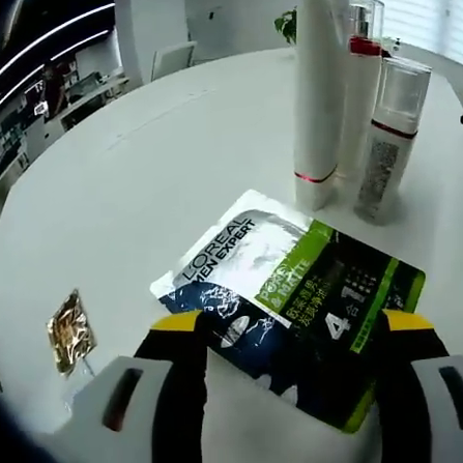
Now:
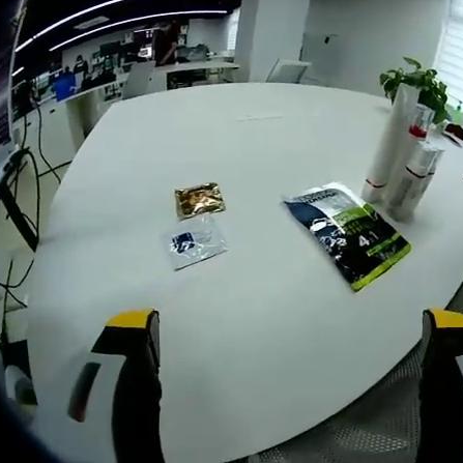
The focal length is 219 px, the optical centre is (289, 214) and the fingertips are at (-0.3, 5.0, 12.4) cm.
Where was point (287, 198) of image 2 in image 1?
[163, 287]
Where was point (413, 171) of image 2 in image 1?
[391, 126]
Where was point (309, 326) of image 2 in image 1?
out of view
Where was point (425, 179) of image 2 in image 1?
[415, 136]
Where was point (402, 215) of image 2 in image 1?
[385, 211]
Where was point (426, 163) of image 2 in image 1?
[412, 102]
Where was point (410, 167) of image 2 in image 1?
[380, 118]
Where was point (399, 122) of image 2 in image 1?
[328, 32]
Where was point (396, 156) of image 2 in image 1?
[339, 105]
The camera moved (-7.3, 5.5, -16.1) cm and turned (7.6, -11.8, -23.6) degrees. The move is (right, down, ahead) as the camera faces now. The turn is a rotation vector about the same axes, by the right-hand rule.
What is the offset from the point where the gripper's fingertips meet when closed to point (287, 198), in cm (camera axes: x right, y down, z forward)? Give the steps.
In image 1: (163, 287)
Lens distortion: too large to triangulate
Estimated depth ≈ 30.8 cm
Right of the camera = (x − centre x) × depth / focal length = (287 − 289) × 30.8 / 219 = -0.3 cm
Down from the camera = (y − centre y) × depth / focal length = (198 − 214) × 30.8 / 219 = -2.3 cm
Offset = (right, down, depth) − fingertips = (-0.3, -2.3, 30.8) − (-0.3, 5.0, 12.4) = (0.0, -7.3, 18.4) cm
Would the fingertips close on that exact spot? no
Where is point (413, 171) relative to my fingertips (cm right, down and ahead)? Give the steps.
In image 1: (391, 126)
Lens distortion: too large to triangulate
Estimated depth ≈ 25.6 cm
Right of the camera ≈ 16.6 cm
Down from the camera ≈ -5.8 cm
Offset = (right, down, depth) − fingertips = (16.6, -5.8, 25.6) − (-0.3, 5.0, 12.4) = (16.9, -10.8, 13.2) cm
Would the fingertips close on that exact spot? no
